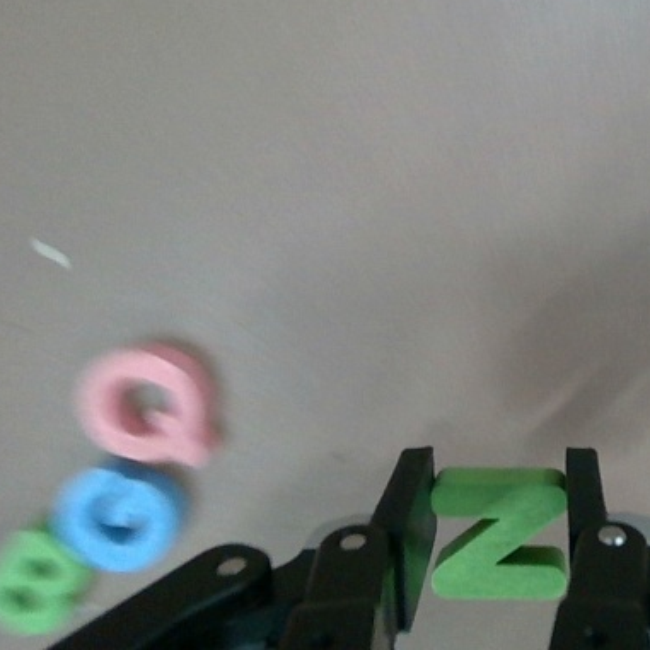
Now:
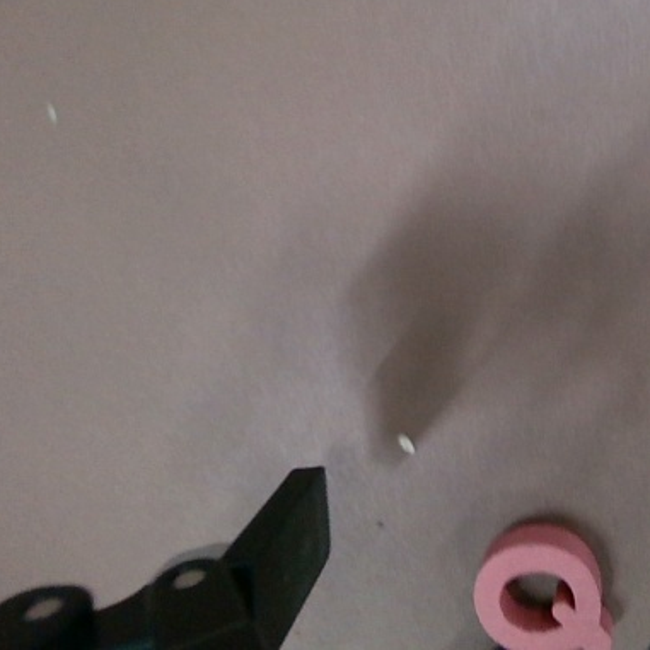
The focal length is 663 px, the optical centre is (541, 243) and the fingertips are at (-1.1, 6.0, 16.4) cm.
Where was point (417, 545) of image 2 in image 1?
[36, 342]
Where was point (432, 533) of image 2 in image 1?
[54, 334]
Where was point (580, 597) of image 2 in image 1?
[184, 411]
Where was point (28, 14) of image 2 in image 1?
out of view
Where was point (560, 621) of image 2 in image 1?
[162, 429]
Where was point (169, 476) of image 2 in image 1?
out of view
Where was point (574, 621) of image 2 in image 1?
[173, 430]
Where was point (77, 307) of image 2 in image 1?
out of view
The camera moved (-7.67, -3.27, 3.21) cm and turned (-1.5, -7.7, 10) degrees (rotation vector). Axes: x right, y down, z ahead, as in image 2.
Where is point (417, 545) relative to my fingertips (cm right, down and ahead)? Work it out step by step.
Same point in image 1: (36, 342)
Lens distortion: small
Corrected for the turn = (36, 342) rotated by (1.5, 7.7, -10) degrees = (186, 388)
Shift in x = 186 - 417 = -231 px
Pixels from centre = 186 - 541 = -355 px
Depth = (focal length · move right - pixels from centre · move ahead) / shift = (663 · (-7.67) - (-355) · 3.21) / (-231) = (-5085.21 - (-1139.55)) / (-231) = -3945.66 / (-231) = 17.1 cm
Right of the camera = (x - centre x) · depth / focal length = (417 - 541) · 17.1 / 663 = -3.2 cm
Down from the camera = (y - centre y) · depth / focal length = (545 - 243) · 17.1 / 663 = 7.8 cm
From the fingertips = (right, down, depth) - fingertips = (-3.2, 7.8, 17.1) - (-1.1, 6.0, 16.4) = (-2.1, 1.8, 0.7) cm
Between the fingers? no
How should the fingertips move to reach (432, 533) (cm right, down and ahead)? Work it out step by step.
Same point in image 1: (54, 334)
Lens distortion: small
Corrected for the turn = (54, 334) rotated by (1.5, 7.7, -10) degrees = (200, 379)
Shift in x = 200 - 432 = -232 px
Pixels from centre = 200 - 541 = -341 px
Depth = (focal length · move right - pixels from centre · move ahead) / shift = (663 · (-7.67) - (-341) · 3.21) / (-232) = (-5085.21 - (-1094.61)) / (-232) = -3990.6 / (-232) = 17.2 cm
Right of the camera = (x - centre x) · depth / focal length = (432 - 541) · 17.2 / 663 = -2.8 cm
Down from the camera = (y - centre y) · depth / focal length = (533 - 243) · 17.2 / 663 = 7.5 cm
From the fingertips = (right, down, depth) - fingertips = (-2.8, 7.5, 17.2) - (-1.1, 6.0, 16.4) = (-1.7, 1.5, 0.8) cm
Between the fingers? maybe
